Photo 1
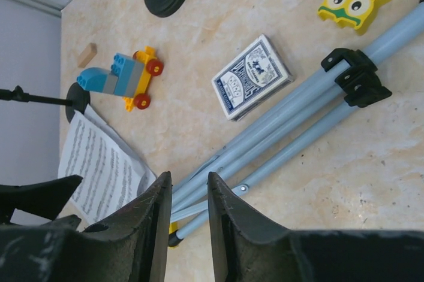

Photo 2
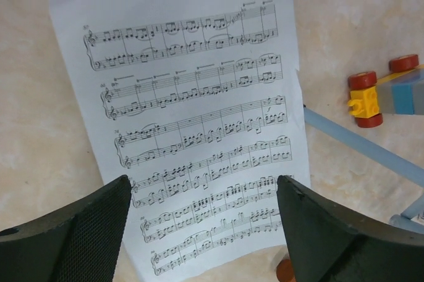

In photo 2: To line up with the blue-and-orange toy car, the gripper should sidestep right.
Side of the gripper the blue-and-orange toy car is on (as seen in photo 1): left
